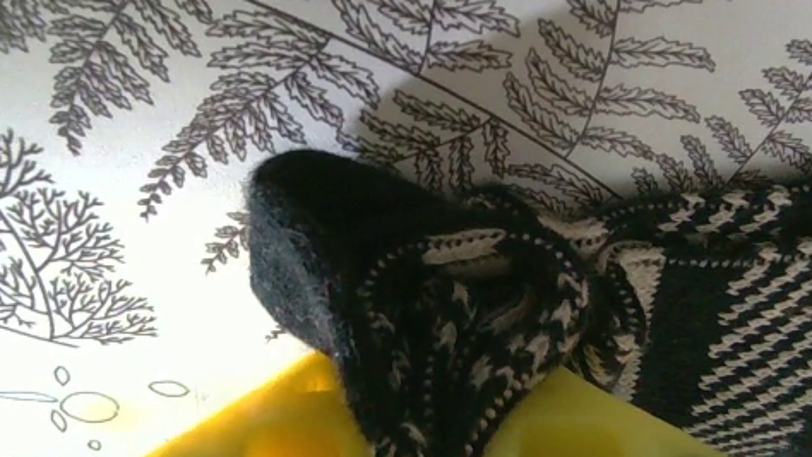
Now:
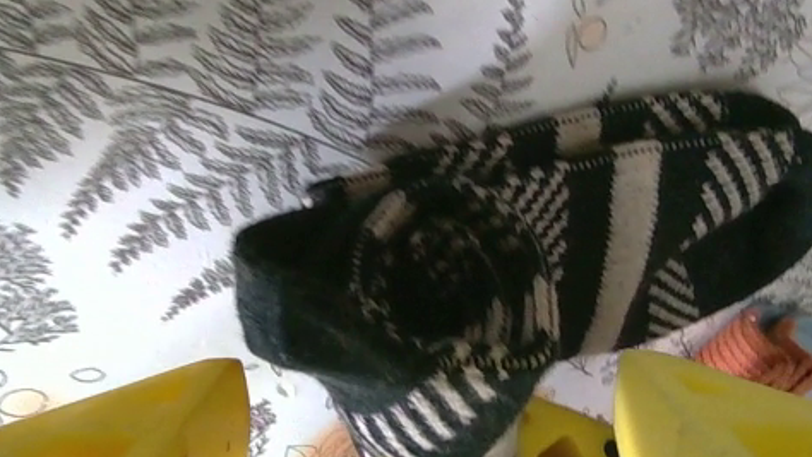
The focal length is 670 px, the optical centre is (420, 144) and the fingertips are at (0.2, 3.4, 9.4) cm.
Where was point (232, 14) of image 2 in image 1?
out of view
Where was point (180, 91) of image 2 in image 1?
[316, 26]
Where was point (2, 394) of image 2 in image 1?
[66, 394]
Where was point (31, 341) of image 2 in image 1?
[99, 339]
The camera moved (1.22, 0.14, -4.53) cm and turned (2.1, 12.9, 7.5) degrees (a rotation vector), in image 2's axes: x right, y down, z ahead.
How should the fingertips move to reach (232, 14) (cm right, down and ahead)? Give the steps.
Same point in image 1: out of view, so can't triangulate
Estimated depth ≈ 11.1 cm
Right of the camera = (x − centre x) × depth ÷ focal length = (232 − 420) × 11.1 ÷ 670 = -3.1 cm
Down from the camera = (y − centre y) × depth ÷ focal length = (14 − 144) × 11.1 ÷ 670 = -2.2 cm
From the fingertips = (right, down, depth) − fingertips = (-3.1, -2.2, 11.1) − (0.2, 3.4, 9.4) = (-3.3, -5.6, 1.7) cm
Between the fingers? no
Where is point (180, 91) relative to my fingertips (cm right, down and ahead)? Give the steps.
Same point in image 1: (316, 26)
Lens distortion: small
Corrected for the turn = (316, 26) rotated by (-2.1, -12.9, -7.5) degrees = (140, 70)
Disparity in x = 140 − 180 = -40 px
Pixels from centre = 140 − 420 = -280 px
Depth = (focal length × move right − pixels from centre × move ahead) ÷ disparity = (670 × 1.22 − (-280) × (-4.53)) ÷ (-40) = (817.4 − 1268.4) ÷ (-40) = -451 ÷ (-40) = 11.3 cm
Right of the camera = (x − centre x) × depth ÷ focal length = (180 − 420) × 11.3 ÷ 670 = -4.0 cm
Down from the camera = (y − centre y) × depth ÷ focal length = (91 − 144) × 11.3 ÷ 670 = -0.9 cm
From the fingertips = (right, down, depth) − fingertips = (-4.0, -0.9, 11.3) − (0.2, 3.4, 9.4) = (-4.2, -4.3, 1.9) cm
Between the fingers? no
